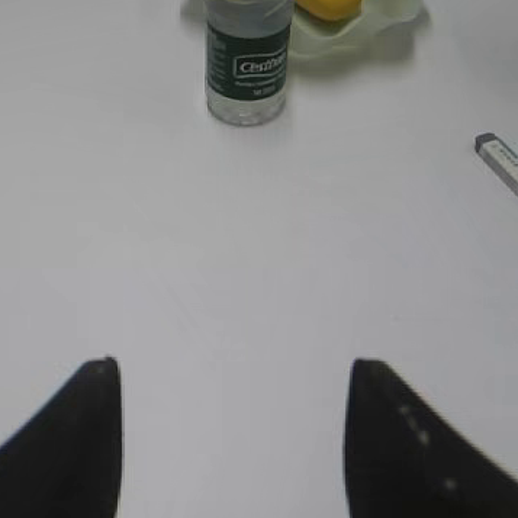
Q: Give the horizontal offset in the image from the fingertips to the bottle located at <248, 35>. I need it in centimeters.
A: It's 1.6cm right.
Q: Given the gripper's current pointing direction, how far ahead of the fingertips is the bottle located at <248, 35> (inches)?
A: Close to 14.8in.
